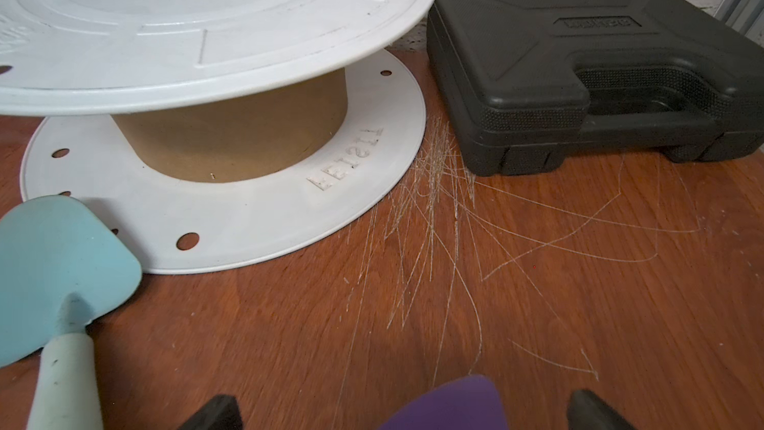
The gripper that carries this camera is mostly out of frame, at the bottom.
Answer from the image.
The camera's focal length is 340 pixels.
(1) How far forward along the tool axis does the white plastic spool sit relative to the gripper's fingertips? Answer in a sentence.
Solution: The forward offset of the white plastic spool from the gripper's fingertips along the gripper's axis is 13.8 centimetres.
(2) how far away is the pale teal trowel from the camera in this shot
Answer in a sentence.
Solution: The pale teal trowel is at a depth of 18.4 centimetres.
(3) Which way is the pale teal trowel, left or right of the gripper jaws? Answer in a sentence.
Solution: With respect to the fingers, the pale teal trowel is located on the left.
